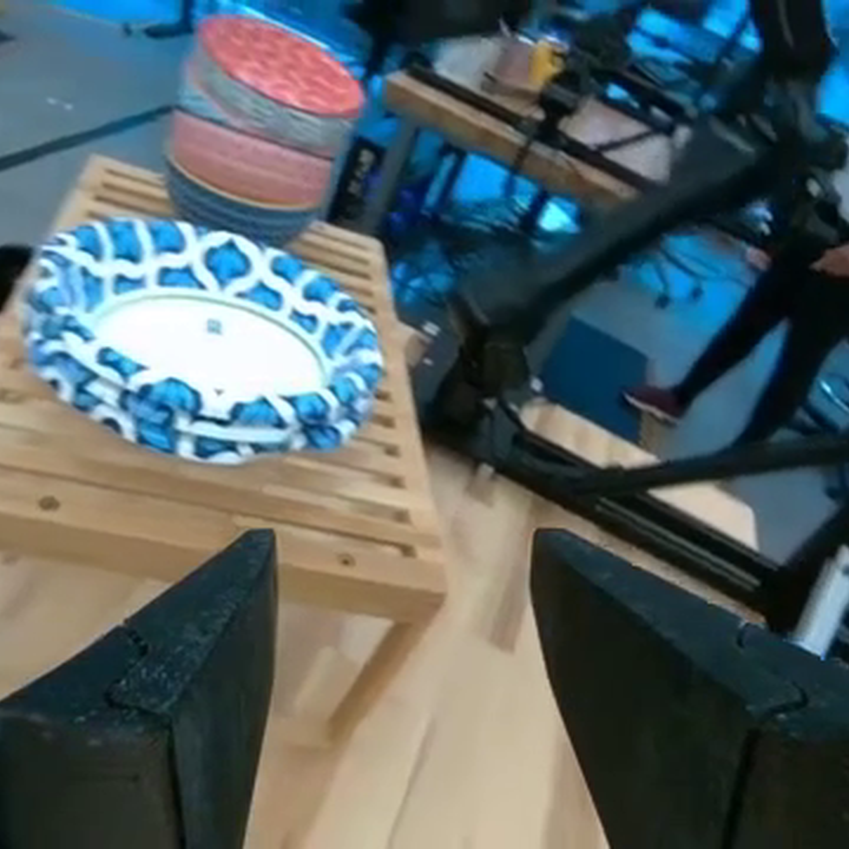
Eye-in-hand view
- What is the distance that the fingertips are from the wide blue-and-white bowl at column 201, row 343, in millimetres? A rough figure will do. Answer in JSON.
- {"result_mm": 361}
